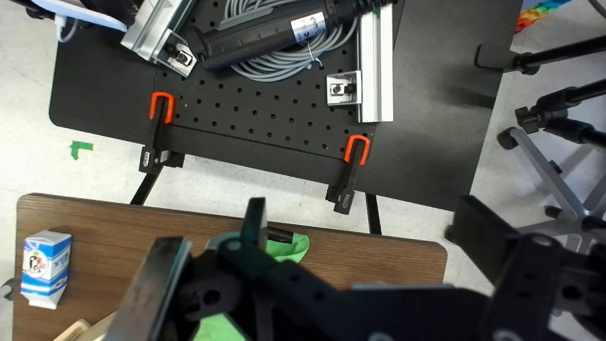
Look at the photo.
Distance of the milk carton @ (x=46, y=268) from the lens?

456 millimeters or so.

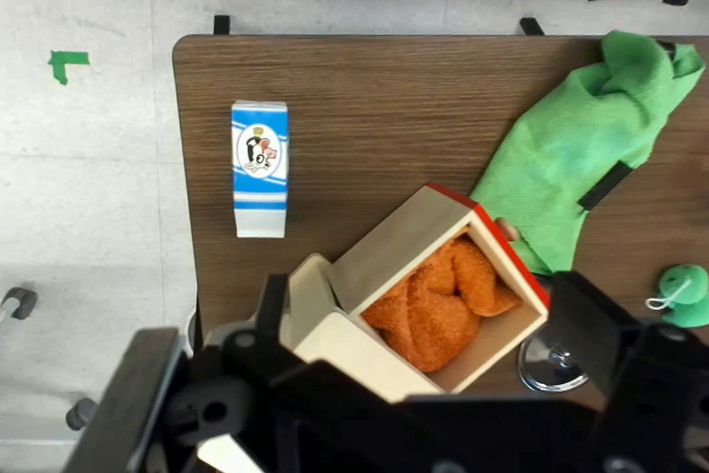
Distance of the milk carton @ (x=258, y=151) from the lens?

332 millimeters or so.

